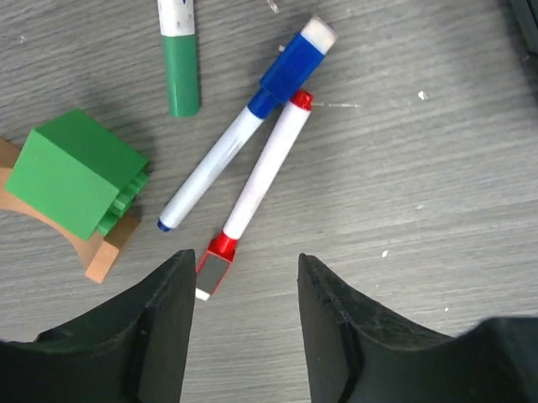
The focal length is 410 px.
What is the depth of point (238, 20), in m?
0.152
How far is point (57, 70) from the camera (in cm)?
16.9
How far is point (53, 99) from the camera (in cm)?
17.5
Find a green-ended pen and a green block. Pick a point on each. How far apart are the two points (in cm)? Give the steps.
Green-ended pen: at (181, 33), depth: about 14.7 cm
Green block: at (78, 178), depth: about 15.5 cm
Gap across the image: about 6.6 cm
Depth gap = 15.5 - 14.7 = 0.8 cm
Straight-line distance = sqrt(gap across the image^2 + depth gap^2) = sqrt(6.6^2 + 0.8^2) = 6.6 cm
